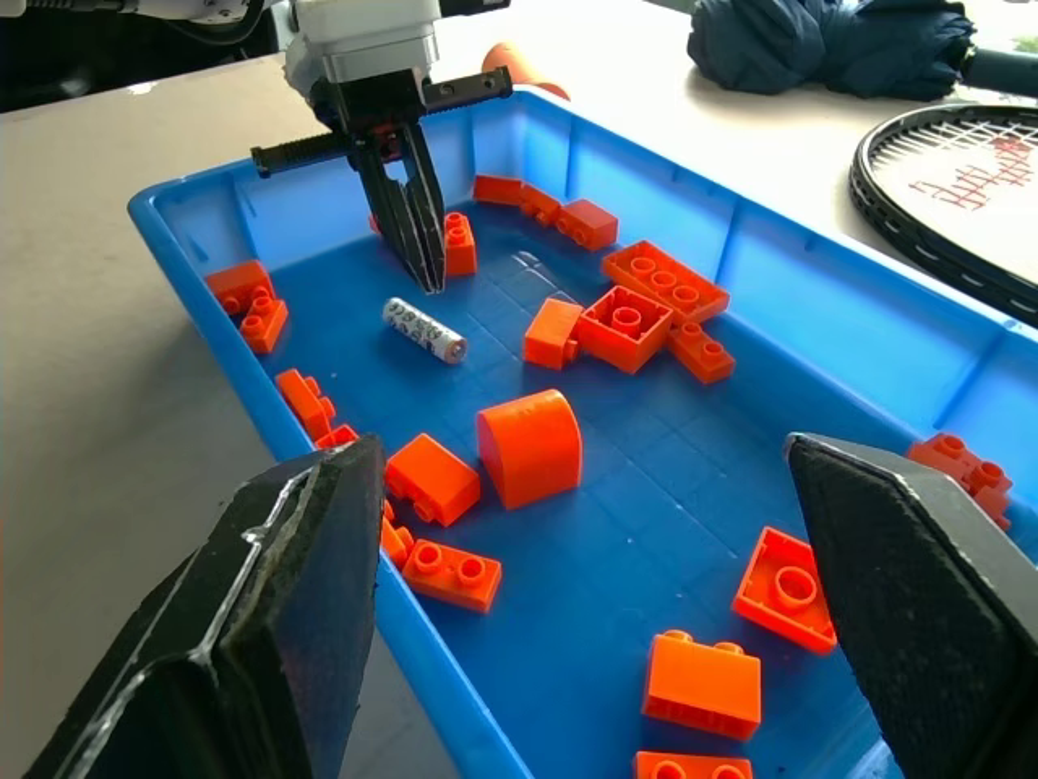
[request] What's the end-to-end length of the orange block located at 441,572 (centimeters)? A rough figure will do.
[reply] 3 cm
